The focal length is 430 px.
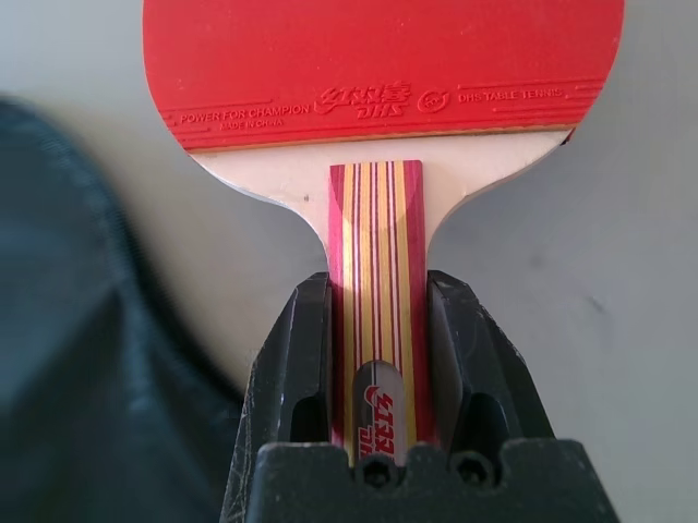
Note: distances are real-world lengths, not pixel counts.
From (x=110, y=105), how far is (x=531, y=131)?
18.7 centimetres

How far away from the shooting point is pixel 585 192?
0.507ft

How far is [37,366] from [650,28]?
0.896ft

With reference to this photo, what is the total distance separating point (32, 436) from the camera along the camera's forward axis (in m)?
0.160

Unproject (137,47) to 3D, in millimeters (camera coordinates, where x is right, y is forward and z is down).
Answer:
(-101, 208, -105)

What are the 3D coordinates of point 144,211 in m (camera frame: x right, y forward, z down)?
(-0.086, 0.185, -0.021)

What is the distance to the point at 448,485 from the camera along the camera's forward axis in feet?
0.189

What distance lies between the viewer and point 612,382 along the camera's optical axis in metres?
0.138

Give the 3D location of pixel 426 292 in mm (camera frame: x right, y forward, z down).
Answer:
(22, 113, 8)

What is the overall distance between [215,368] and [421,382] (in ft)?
0.290

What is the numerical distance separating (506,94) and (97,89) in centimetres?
19.0

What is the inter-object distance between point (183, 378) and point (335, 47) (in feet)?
0.403

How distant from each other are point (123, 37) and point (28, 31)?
0.189 feet

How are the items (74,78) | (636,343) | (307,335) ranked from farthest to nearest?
(74,78) → (636,343) → (307,335)

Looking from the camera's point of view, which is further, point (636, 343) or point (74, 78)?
point (74, 78)

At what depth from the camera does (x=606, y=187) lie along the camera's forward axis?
6.04 inches

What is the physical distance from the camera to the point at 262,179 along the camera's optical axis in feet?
0.406

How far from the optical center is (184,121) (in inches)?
4.99

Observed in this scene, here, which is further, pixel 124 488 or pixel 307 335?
pixel 124 488

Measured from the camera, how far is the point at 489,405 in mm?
78

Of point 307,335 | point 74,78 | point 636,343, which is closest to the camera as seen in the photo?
point 307,335

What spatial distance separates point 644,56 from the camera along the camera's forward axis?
163 mm

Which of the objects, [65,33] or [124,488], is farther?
[65,33]
